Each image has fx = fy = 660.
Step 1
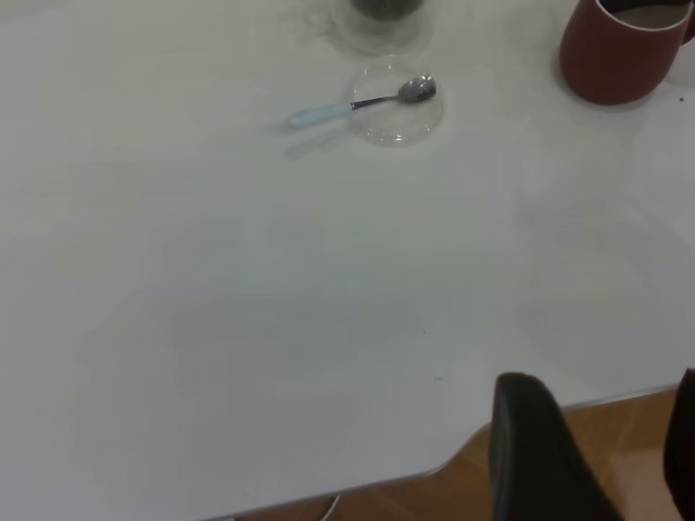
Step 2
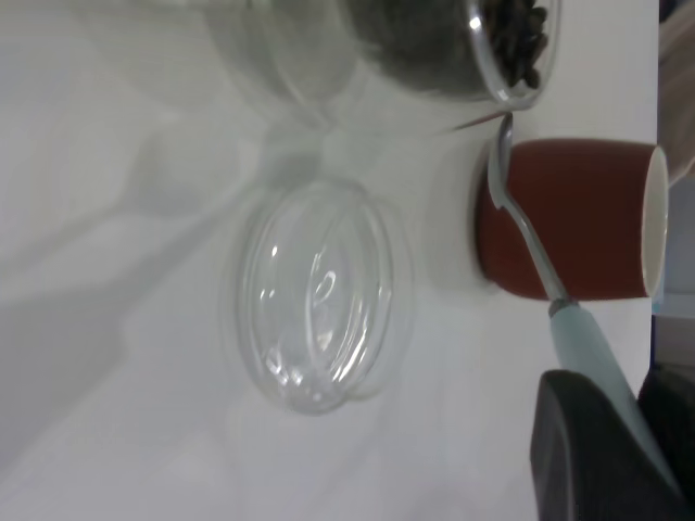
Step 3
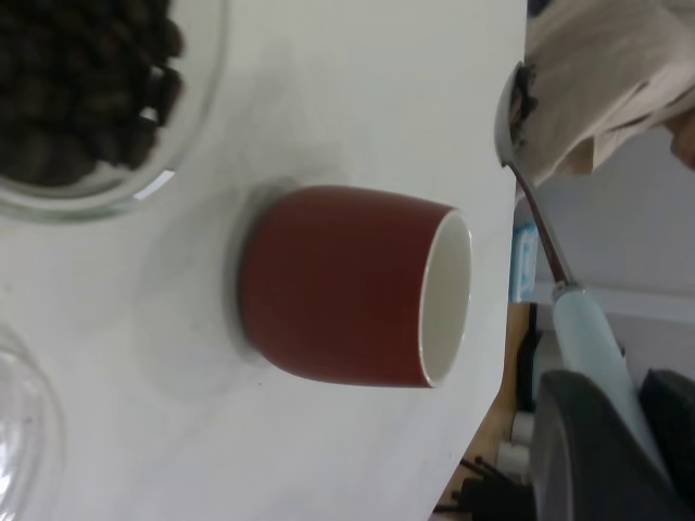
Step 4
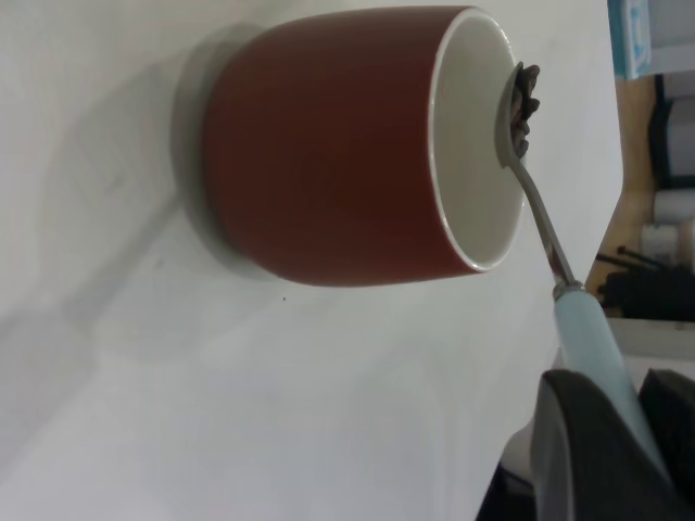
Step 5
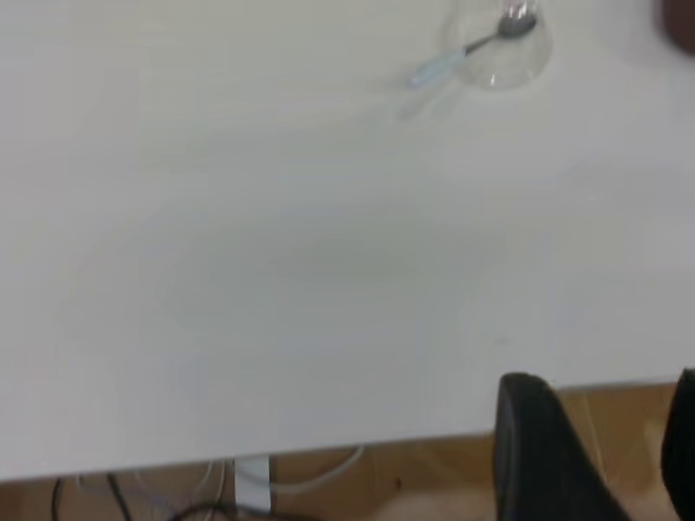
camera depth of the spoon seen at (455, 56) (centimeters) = 53.7
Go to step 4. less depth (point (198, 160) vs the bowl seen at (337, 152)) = bowl seen at (337, 152)
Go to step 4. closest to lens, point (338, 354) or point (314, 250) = point (314, 250)
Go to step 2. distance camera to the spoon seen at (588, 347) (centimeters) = 13.7
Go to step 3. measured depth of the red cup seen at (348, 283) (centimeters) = 27.0
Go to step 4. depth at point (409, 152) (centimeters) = 17.9
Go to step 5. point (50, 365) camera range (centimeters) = 46.1
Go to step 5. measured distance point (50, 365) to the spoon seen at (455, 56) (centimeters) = 38.2
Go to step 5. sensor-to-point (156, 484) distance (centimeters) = 112.1
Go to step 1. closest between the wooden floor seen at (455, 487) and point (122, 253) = point (122, 253)
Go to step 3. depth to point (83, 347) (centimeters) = 22.2
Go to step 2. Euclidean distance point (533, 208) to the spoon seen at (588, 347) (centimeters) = 22.4
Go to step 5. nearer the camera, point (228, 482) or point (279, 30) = point (279, 30)
